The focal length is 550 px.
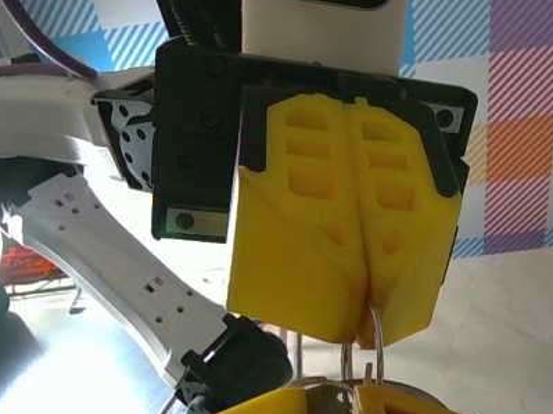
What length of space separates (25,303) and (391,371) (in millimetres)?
525

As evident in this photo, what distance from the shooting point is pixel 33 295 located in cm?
80.3

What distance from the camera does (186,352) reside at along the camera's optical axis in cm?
42.4

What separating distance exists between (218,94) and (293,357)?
48.9 cm

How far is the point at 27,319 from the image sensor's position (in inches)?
29.78

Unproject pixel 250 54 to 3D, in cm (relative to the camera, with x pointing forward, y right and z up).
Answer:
(16.5, -0.8, 4.6)

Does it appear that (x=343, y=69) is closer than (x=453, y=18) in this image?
Yes

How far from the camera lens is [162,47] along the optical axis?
0.503 feet

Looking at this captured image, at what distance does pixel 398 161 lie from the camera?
0.13m

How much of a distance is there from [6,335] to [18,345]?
3.3 centimetres

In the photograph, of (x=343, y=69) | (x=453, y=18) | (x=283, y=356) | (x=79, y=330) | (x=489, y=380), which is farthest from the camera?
(x=79, y=330)

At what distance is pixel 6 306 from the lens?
29.99 inches

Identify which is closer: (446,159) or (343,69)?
(446,159)

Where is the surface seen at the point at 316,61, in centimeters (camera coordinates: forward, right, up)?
(16.5, 1.2, 4.4)

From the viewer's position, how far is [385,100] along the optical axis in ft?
0.48

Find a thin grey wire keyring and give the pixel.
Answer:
(362, 360)

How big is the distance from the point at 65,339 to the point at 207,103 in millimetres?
630

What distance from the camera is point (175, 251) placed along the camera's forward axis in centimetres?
78.2
